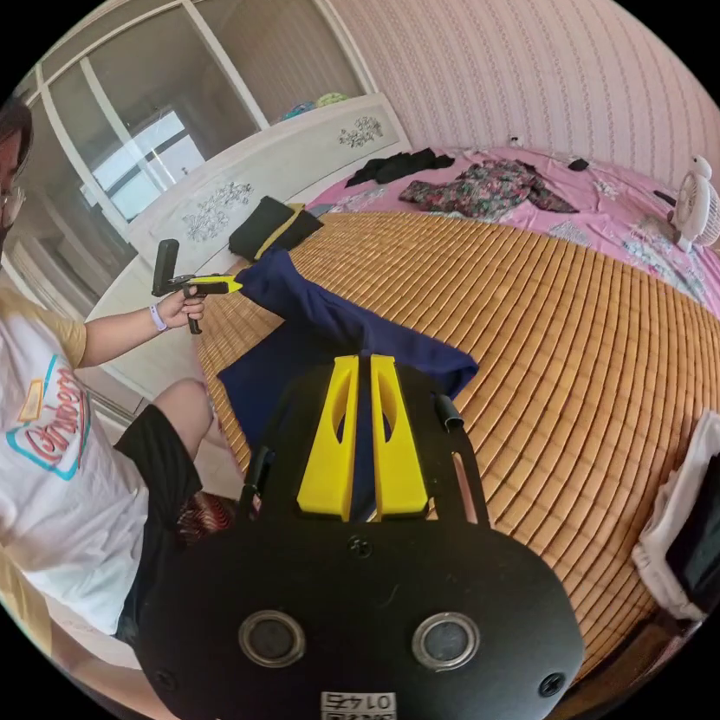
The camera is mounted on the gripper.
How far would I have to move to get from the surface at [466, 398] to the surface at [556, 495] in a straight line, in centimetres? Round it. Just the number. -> 18
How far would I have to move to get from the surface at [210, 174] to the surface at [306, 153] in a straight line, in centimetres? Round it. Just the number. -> 59
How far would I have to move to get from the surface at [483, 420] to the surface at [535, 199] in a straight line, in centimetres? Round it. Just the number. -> 77
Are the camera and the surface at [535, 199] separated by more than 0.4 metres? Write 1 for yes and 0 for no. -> 1
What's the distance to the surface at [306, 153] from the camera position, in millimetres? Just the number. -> 1146
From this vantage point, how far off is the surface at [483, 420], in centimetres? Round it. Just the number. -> 31
